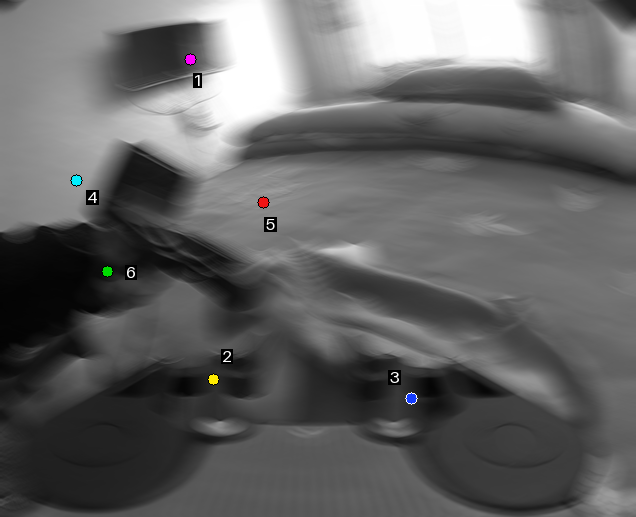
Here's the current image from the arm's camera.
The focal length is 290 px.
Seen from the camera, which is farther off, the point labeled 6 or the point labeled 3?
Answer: The point labeled 6.
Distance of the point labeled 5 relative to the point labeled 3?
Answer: Around 0.677 m.
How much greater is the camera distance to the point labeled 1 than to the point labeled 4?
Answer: Around 0.208 m.
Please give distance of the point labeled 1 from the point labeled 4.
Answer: Around 1.050 m.
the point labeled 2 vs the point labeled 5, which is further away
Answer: The point labeled 5.
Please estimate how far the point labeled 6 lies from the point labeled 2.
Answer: Around 0.213 m.
